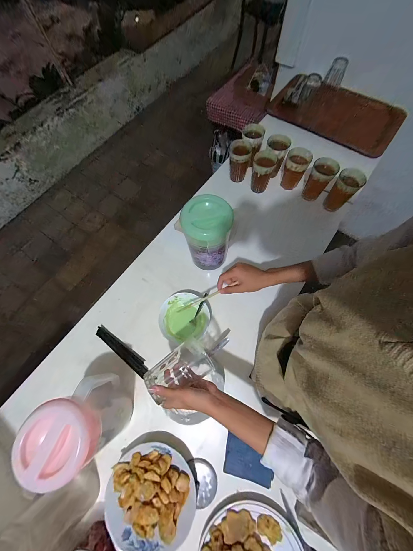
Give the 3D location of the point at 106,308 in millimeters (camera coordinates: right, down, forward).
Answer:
(-316, 103, 648)

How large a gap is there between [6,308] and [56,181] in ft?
3.519

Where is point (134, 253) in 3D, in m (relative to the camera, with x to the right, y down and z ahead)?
(-0.669, -0.207, 1.918)

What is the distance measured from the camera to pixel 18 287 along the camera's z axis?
5.188 ft

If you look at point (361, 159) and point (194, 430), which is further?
point (361, 159)

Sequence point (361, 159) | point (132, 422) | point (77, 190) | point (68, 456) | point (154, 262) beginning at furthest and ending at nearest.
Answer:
point (77, 190), point (361, 159), point (154, 262), point (132, 422), point (68, 456)

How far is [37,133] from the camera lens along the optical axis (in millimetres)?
1598

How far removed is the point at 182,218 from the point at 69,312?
5.309 ft

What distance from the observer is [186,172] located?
1.714 m

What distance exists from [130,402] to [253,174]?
797mm

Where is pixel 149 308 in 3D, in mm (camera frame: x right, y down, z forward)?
(-192, 110, 693)

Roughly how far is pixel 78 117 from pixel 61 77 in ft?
0.960

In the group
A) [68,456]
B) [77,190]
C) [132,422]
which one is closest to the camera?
[68,456]

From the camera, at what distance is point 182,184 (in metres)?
1.807

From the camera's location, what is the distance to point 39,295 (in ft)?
5.040

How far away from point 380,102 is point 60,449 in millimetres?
1632

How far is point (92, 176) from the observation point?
5.973 feet

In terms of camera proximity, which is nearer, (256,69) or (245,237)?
(245,237)

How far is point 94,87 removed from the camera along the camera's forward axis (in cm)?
177.8

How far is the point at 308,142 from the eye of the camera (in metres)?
0.864

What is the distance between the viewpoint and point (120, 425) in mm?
489

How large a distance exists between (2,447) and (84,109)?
242.0 centimetres

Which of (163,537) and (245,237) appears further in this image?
(245,237)
